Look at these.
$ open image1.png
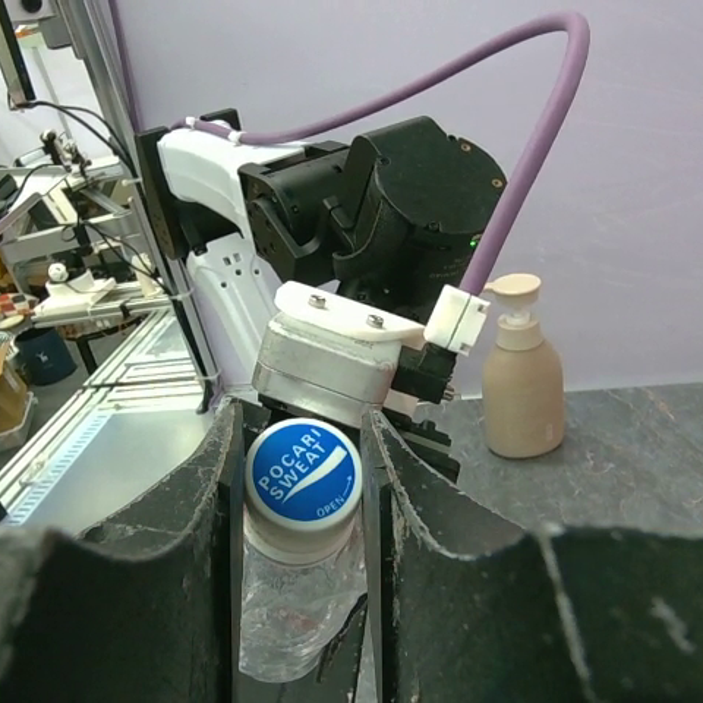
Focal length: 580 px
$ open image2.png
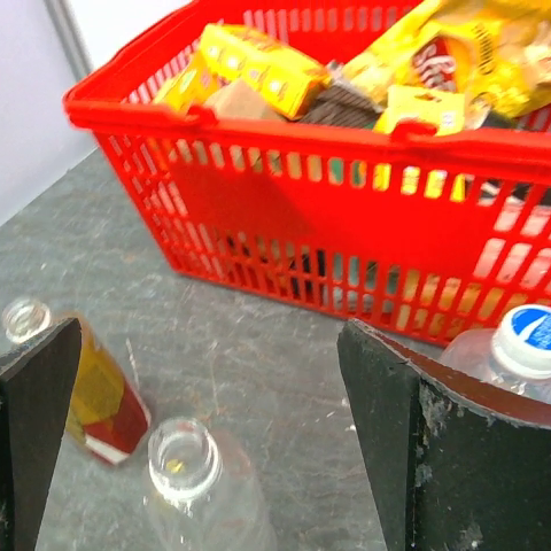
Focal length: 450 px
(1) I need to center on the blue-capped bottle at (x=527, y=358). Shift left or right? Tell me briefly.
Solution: From what I can see, right.
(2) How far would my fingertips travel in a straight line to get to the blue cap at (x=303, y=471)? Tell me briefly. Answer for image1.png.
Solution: Around 2.5 cm, I'd say.
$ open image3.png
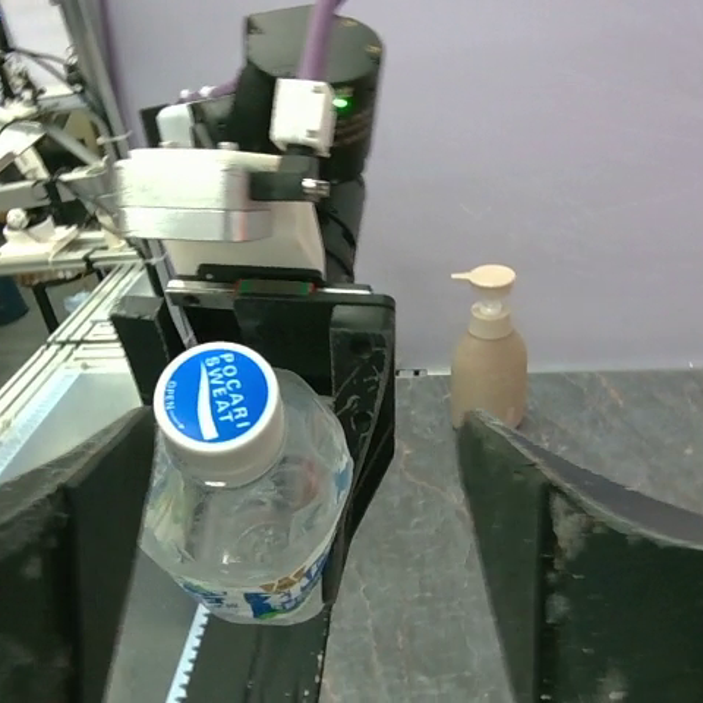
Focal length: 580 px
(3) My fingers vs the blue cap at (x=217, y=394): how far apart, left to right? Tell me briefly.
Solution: 2.1 cm to the left, more or less.
